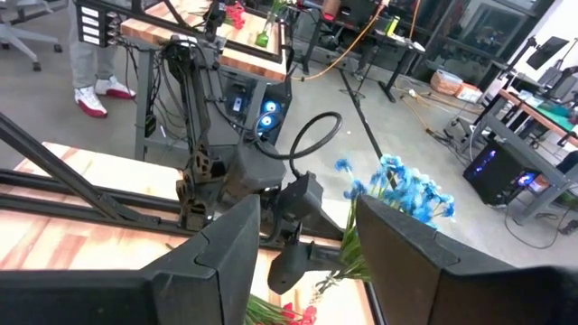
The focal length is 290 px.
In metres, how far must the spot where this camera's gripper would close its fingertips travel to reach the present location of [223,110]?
0.35

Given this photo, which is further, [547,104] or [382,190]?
[547,104]

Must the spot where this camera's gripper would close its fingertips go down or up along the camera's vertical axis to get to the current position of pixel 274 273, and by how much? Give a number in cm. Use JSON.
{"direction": "down", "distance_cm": 12.9}

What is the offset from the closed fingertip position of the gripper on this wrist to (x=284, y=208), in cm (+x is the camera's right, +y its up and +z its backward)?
(-1.4, -4.8, -28.8)

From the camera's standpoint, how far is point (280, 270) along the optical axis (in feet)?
1.21

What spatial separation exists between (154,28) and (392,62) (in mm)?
4215

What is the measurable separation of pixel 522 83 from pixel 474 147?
83.2 centimetres

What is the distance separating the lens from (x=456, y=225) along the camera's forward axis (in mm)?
2364

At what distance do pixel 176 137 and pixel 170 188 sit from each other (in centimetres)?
118.7

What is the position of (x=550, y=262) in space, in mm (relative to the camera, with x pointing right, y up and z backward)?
(2133, -836, -2353)

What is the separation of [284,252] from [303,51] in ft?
14.19

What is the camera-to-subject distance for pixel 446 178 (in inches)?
115.80

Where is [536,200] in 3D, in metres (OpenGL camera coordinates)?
(2.238, -0.376, -2.609)

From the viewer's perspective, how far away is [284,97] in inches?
80.35

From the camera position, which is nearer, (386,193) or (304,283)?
(386,193)

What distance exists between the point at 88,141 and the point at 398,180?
195.4 centimetres

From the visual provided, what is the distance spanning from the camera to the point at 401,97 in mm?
4515

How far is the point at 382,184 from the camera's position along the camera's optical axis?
0.42 m

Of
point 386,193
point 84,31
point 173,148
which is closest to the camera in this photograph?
point 386,193

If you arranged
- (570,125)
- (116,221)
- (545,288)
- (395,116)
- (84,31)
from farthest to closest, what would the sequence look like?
(395,116) → (570,125) → (84,31) → (116,221) → (545,288)

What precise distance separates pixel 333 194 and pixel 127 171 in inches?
66.92

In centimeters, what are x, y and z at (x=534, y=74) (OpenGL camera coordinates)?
(290.6, 99.4, -341.3)

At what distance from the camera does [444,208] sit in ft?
1.36

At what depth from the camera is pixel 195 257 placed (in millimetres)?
62

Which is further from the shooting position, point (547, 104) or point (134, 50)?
point (547, 104)

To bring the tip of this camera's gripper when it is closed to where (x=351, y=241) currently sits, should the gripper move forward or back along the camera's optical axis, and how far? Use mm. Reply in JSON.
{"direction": "forward", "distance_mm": 304}

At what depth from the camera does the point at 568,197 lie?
2606mm
